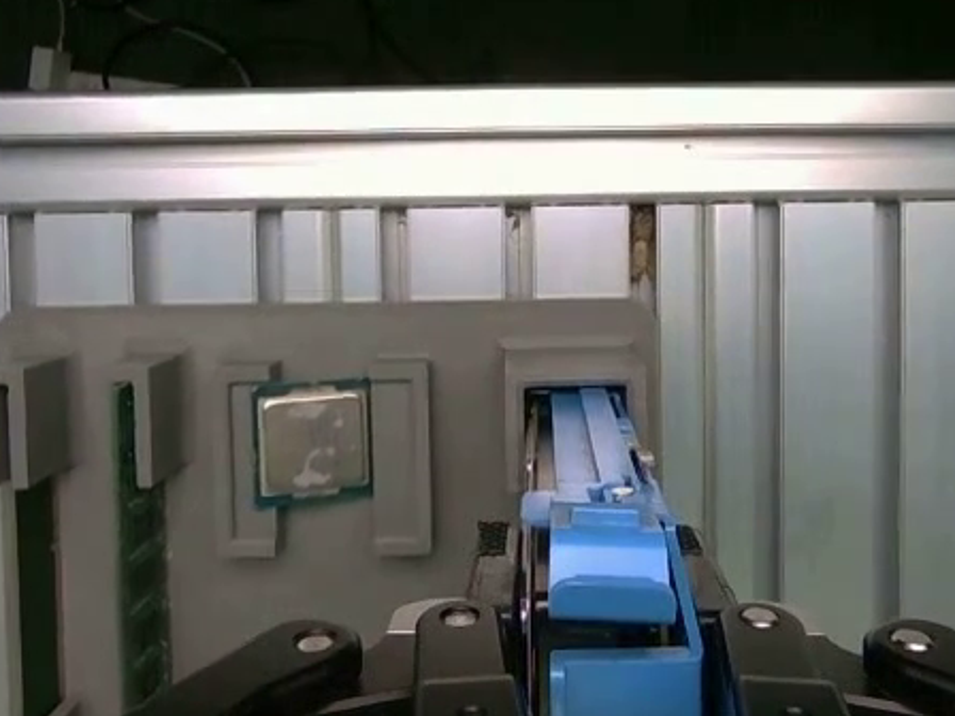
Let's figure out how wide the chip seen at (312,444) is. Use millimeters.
Somewhere near 33mm.
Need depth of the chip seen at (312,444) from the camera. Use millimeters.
It's roughly 255mm from the lens.
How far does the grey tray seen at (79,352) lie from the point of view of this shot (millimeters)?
It's 258mm away.
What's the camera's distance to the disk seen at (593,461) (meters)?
0.18m from the camera.
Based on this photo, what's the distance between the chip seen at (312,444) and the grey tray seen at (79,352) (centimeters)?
Just about 8cm.
